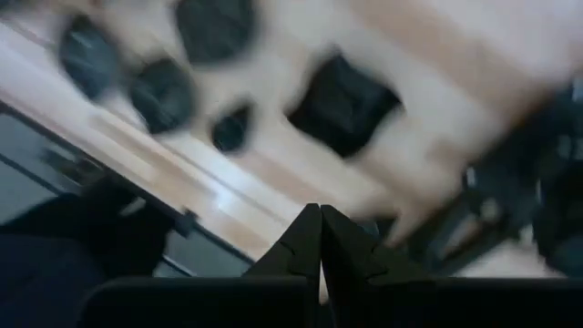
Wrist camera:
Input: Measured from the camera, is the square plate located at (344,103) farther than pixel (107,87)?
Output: No
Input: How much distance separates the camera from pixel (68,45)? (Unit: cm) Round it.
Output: That's 35 centimetres.
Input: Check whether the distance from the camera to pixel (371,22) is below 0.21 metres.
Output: No
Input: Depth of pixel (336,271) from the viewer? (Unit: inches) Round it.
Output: Around 3 inches.
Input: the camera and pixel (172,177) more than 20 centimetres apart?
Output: Yes
